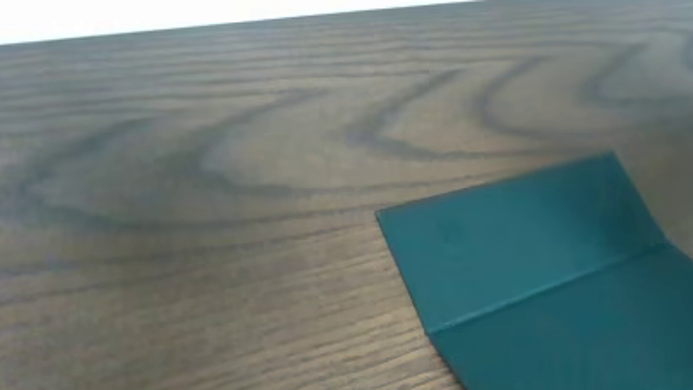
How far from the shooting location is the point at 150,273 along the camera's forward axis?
28.5 cm

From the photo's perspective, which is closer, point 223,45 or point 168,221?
point 168,221

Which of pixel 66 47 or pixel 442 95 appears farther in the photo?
pixel 442 95

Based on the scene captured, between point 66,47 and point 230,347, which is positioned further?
point 66,47

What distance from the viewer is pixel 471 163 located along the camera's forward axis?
14.59 inches

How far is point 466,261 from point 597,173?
136 mm

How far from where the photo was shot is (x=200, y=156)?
325 mm

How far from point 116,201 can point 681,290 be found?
338 mm

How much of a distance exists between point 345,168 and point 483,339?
129 mm

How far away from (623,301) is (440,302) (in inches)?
4.54

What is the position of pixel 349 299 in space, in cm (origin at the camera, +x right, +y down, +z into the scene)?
(0.2, 5.7, 30.3)

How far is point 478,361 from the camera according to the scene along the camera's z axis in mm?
290

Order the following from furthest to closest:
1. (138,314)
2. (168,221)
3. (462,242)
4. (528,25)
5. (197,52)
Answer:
(528,25) > (197,52) > (462,242) > (168,221) > (138,314)

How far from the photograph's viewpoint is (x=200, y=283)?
0.947ft

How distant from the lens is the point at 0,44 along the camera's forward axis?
0.337 metres

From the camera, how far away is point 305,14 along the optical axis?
0.405 meters

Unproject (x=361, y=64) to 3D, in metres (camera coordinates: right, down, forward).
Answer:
(0.011, -0.089, 0.390)

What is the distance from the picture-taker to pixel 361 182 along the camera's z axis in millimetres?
342

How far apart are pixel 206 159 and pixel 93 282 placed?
3.53 inches

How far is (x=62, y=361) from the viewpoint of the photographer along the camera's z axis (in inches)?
10.11

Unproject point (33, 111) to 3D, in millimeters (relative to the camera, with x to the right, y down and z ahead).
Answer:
(-169, -45, 314)

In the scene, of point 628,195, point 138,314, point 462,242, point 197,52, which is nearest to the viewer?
point 138,314

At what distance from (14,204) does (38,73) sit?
8.3cm
